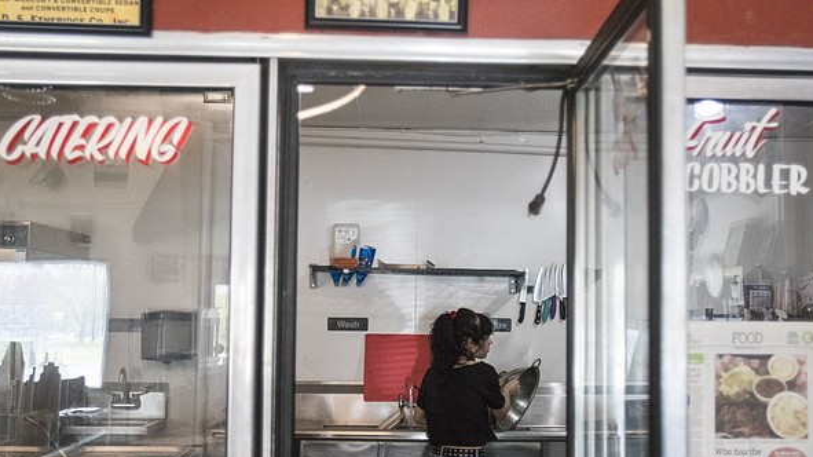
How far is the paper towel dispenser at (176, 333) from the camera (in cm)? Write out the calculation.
Edge pixels: (140, 336), (219, 336)
True size ≈ 20.4 cm
Size in the image = 219 − 140 = 79 px
Focal length ≈ 820 px
Distance = focal length × true size / size in the image = 820 × 20.4 / 79 = 211.7 cm
